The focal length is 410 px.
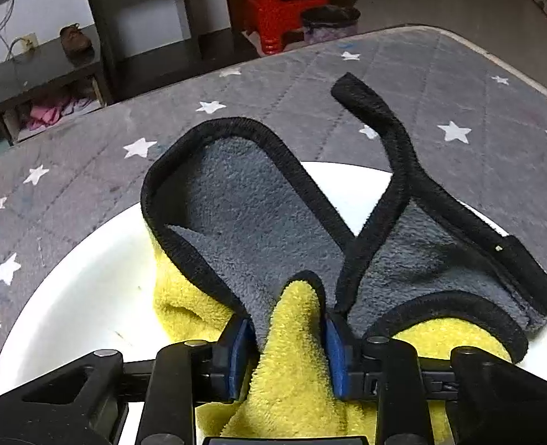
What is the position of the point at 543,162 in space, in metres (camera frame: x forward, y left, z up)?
(0.226, -0.176, 0.040)

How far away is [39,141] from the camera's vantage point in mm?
301

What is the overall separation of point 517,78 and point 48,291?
0.37 meters

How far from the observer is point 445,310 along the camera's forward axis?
0.402 ft

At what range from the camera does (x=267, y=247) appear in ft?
0.54

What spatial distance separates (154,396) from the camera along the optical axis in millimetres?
75

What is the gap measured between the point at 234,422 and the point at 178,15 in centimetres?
191.3

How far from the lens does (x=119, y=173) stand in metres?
0.26

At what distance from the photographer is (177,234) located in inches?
5.90

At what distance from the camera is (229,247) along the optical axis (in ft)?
0.50

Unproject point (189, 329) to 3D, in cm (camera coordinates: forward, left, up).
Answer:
(14.7, 3.1, -3.9)

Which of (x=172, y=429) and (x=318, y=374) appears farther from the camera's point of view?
(x=318, y=374)

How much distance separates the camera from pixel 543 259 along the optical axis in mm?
178

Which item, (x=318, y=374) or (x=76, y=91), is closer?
(x=318, y=374)

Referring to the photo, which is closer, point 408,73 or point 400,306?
point 400,306

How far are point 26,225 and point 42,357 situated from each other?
13.0 cm

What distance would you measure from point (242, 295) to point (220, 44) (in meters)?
1.81
